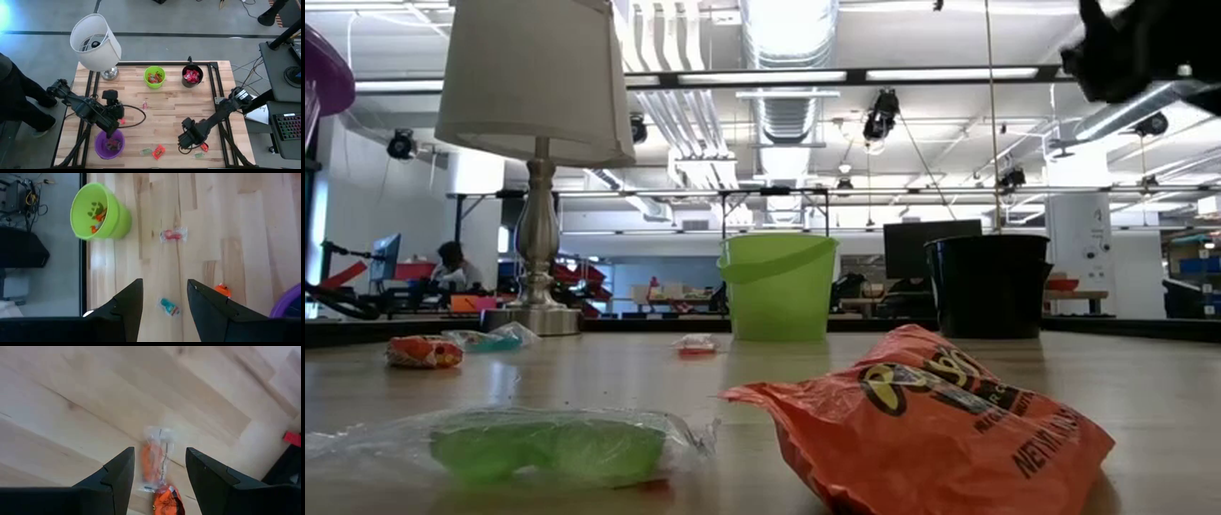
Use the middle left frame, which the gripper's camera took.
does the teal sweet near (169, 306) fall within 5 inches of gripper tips No
